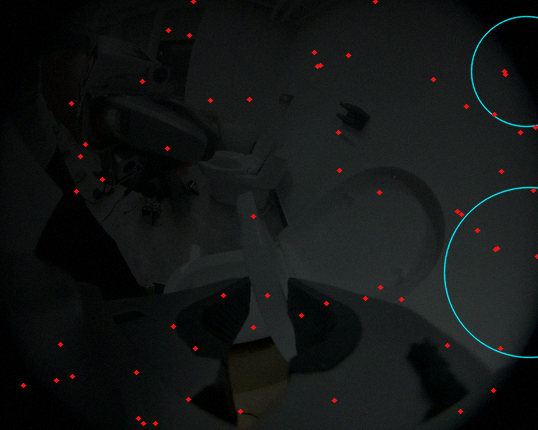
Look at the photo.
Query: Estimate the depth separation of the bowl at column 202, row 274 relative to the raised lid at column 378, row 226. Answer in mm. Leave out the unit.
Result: 167
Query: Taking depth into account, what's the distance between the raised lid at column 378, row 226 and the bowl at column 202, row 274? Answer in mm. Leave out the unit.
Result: 612
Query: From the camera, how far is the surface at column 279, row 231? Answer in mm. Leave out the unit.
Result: 1228
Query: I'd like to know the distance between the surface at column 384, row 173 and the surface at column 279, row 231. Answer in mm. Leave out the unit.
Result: 1032
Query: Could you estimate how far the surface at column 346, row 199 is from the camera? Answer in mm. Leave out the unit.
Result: 356
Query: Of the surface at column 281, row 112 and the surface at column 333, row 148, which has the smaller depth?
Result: surface at column 333, row 148
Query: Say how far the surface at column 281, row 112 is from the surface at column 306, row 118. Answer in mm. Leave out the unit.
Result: 649
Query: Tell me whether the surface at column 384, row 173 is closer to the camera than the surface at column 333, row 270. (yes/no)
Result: Yes
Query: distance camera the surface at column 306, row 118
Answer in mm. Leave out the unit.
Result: 920
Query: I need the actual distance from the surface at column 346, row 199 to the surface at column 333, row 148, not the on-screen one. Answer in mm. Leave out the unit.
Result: 522
